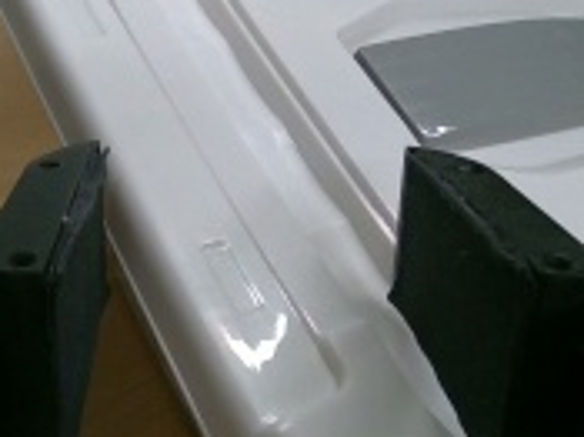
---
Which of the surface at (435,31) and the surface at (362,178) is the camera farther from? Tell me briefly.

The surface at (435,31) is further away.

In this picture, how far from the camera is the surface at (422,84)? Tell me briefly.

That's 178 mm.

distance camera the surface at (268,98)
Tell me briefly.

The camera is 143 mm from the surface at (268,98).

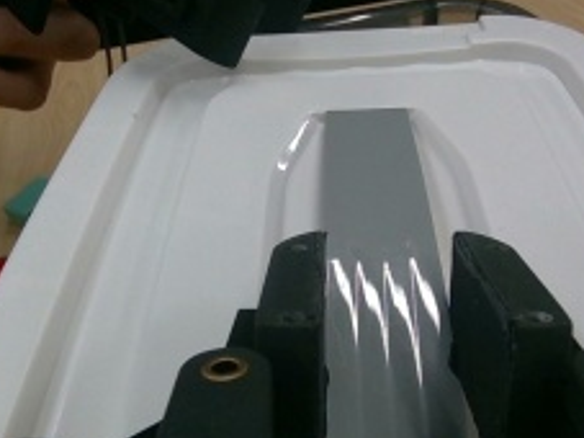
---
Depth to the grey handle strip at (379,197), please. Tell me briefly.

The depth is 130 mm.

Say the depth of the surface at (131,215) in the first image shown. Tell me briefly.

96 mm, roughly.

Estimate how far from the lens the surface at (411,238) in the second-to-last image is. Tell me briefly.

Somewhere near 98 mm.

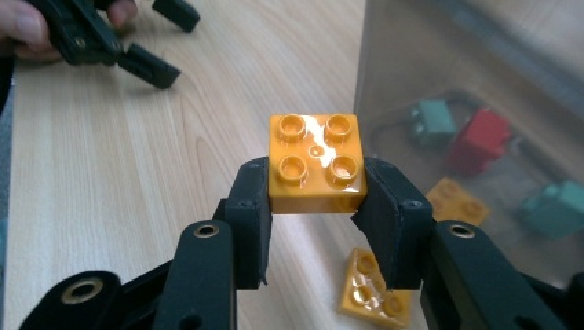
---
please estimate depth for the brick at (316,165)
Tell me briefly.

I'd estimate 99 mm.

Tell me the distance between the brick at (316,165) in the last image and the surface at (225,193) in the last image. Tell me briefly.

I'd say 113 mm.

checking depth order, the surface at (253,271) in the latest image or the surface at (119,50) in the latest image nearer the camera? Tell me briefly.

Closer: the surface at (253,271) in the latest image

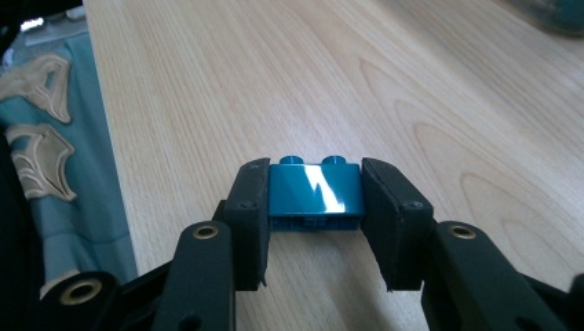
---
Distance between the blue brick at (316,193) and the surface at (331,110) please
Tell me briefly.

Somewhere around 62 mm.

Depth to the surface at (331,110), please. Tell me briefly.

Estimated at 140 mm.

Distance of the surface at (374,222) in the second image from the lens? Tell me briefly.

Approximately 120 mm.

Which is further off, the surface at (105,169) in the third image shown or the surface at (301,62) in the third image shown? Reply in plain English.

Looks like the surface at (301,62) in the third image shown.

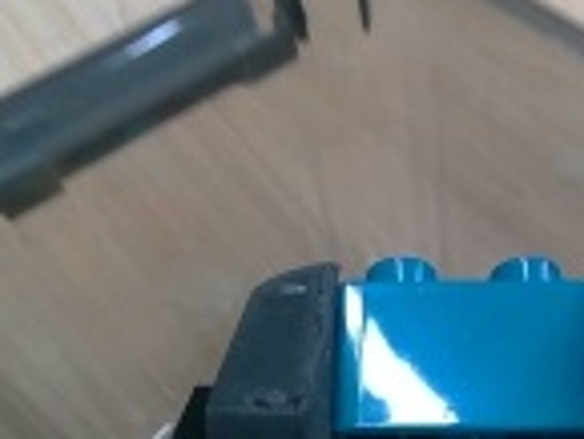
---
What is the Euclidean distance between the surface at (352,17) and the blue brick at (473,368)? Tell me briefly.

I'd say 168 mm.

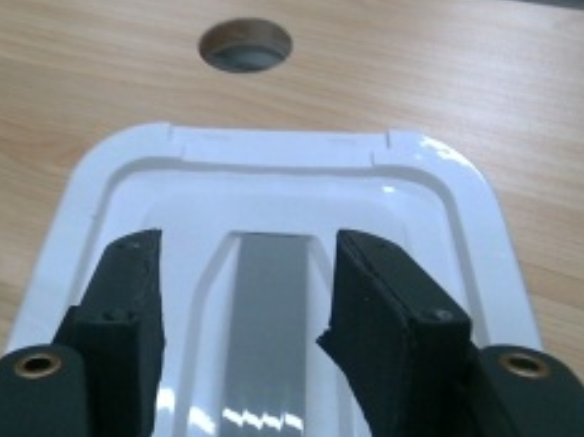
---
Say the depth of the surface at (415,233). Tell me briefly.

223 mm or so.

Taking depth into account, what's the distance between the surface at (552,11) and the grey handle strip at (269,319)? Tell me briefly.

Estimated: 244 mm.

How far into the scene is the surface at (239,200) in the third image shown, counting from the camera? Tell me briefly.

Roughly 76 mm from the viewpoint.

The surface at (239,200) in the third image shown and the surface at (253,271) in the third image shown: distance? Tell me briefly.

My estimate is 18 mm.

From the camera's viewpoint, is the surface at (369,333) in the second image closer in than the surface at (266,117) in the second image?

yes

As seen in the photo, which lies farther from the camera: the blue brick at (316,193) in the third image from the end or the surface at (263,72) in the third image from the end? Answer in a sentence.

It's the surface at (263,72) in the third image from the end.

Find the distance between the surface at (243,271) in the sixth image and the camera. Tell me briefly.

I'd say 205 mm.

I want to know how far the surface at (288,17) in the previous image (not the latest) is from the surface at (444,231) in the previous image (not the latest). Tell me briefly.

My estimate is 90 mm.

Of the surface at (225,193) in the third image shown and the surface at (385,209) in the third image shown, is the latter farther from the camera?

no

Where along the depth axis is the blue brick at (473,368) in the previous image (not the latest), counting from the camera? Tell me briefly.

Somewhere near 93 mm.

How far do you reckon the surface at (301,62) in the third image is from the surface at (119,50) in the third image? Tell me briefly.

Close to 144 mm.

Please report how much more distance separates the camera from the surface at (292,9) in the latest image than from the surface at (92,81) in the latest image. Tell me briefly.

47 mm, approximately.

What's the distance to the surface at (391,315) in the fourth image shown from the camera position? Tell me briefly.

Close to 95 mm.

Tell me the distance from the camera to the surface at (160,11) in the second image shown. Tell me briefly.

Somewhere near 177 mm.

